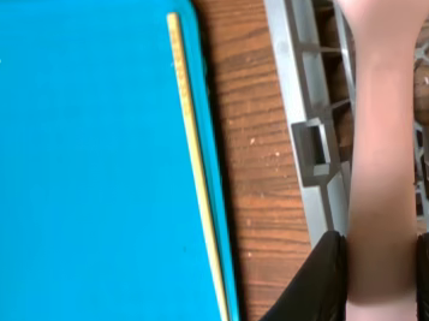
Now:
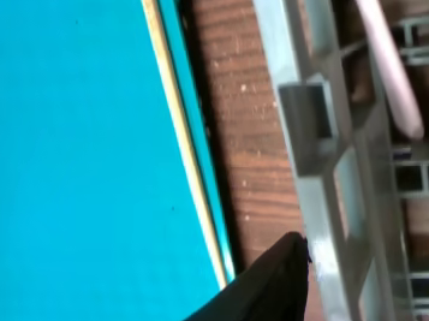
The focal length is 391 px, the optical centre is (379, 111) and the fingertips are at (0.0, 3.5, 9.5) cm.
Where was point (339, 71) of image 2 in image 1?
[330, 119]
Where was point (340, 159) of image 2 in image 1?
[331, 179]
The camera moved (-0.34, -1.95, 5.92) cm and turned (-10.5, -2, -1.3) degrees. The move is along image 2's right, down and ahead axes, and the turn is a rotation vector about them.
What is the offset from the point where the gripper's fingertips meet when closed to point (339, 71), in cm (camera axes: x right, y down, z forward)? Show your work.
In image 1: (330, 119)
Lens distortion: small
Without the rotation = (330, 119) rotated by (10.5, 2, 1.3) degrees = (344, 46)
Shift in y = 46 − 71 = -25 px
Pixels from centre = 46 − 111 = -65 px
Depth = (focal length × move down − pixels from centre × move ahead) ÷ shift = (391 × (-1.95) − (-65) × 5.92) ÷ (-25) = (-762.45 − (-384.8)) ÷ (-25) = -377.65 ÷ (-25) = 15.1 cm
Right of the camera = (x − centre x) × depth ÷ focal length = (339 − 379) × 15.1 ÷ 391 = -1.5 cm
Down from the camera = (y − centre y) × depth ÷ focal length = (71 − 111) × 15.1 ÷ 391 = -1.5 cm
Offset = (right, down, depth) − fingertips = (-1.5, -1.5, 15.1) − (0.0, 3.5, 9.5) = (-1.5, -5.0, 5.6) cm
Is that point where the fingertips would close? no
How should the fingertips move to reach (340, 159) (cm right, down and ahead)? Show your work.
In image 1: (331, 179)
Lens distortion: small
Without the rotation = (331, 179) rotated by (10.5, 2, 1.3) degrees = (345, 106)
Shift in y = 106 − 159 = -53 px
Pixels from centre = 106 − 111 = -5 px
Depth = (focal length × move down − pixels from centre × move ahead) ÷ shift = (391 × (-1.95) − (-5) × 5.92) ÷ (-53) = (-762.45 − (-29.6)) ÷ (-53) = -732.85 ÷ (-53) = 13.8 cm
Right of the camera = (x − centre x) × depth ÷ focal length = (340 − 379) × 13.8 ÷ 391 = -1.4 cm
Down from the camera = (y − centre y) × depth ÷ focal length = (159 − 111) × 13.8 ÷ 391 = 1.7 cm
Offset = (right, down, depth) − fingertips = (-1.4, 1.7, 13.8) − (0.0, 3.5, 9.5) = (-1.4, -1.8, 4.3) cm
Is that point where the fingertips would close? no
